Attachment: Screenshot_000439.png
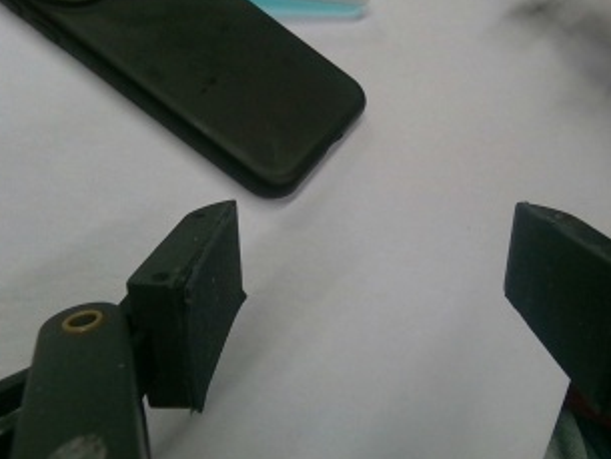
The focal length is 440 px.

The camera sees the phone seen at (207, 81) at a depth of 6.5 in.
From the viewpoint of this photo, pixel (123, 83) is 6.2 in away.
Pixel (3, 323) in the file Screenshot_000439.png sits 4.7 in from the camera.
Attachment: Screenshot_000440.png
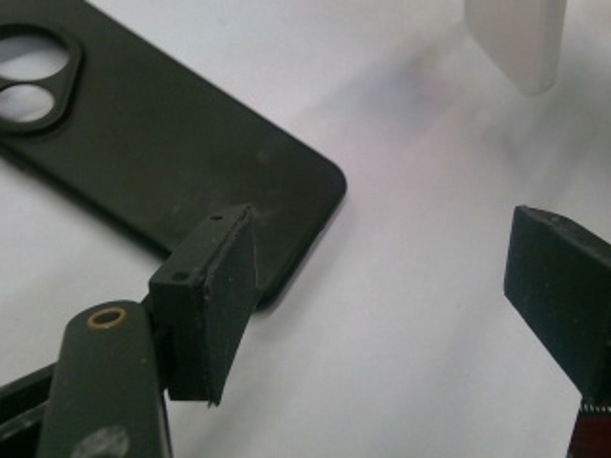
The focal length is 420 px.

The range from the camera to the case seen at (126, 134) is 6.4 in.
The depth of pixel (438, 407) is 6.2 in.
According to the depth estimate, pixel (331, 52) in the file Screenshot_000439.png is 8.4 in from the camera.
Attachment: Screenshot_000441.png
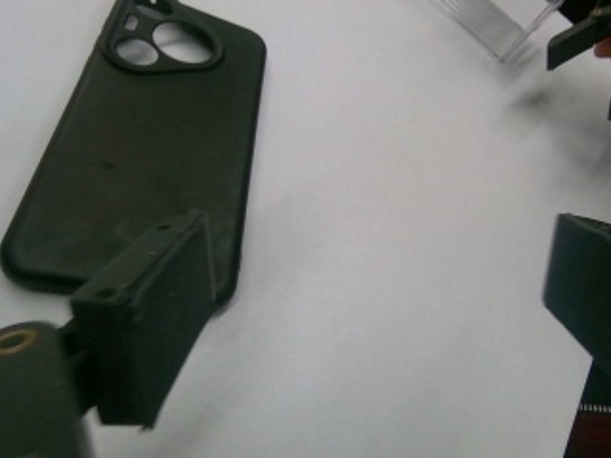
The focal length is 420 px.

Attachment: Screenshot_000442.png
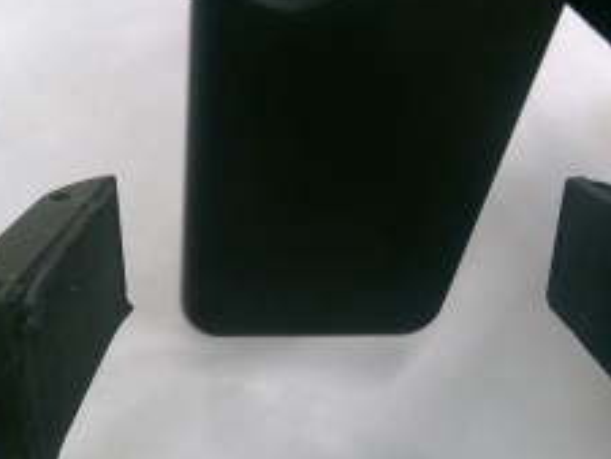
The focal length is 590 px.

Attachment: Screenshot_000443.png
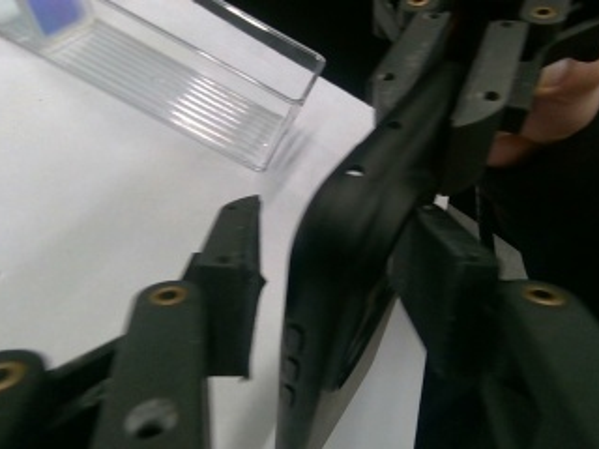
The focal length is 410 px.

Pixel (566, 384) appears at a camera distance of 2.1 in.
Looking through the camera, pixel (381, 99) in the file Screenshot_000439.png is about 8.3 in away.
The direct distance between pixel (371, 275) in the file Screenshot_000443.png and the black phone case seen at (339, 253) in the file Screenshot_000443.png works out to 0.4 in.
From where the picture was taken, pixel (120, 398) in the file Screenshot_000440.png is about 2.0 in away.
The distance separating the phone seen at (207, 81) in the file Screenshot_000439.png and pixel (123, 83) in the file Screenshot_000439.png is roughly 1.2 in.
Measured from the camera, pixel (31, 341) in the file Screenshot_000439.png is 4.7 in away.
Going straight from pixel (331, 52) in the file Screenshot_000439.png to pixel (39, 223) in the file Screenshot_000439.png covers 5.9 in.
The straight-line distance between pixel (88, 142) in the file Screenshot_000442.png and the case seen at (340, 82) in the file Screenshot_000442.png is 4.7 in.
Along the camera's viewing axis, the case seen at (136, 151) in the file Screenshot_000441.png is 6.8 in out.
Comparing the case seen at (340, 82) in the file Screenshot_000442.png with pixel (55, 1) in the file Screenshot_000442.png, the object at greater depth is pixel (55, 1) in the file Screenshot_000442.png.
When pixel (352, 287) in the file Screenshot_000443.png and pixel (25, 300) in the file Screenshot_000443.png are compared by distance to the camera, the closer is pixel (352, 287) in the file Screenshot_000443.png.
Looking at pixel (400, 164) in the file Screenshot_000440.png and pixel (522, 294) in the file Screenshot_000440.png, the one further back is pixel (400, 164) in the file Screenshot_000440.png.
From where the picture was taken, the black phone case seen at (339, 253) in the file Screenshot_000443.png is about 3.1 in away.
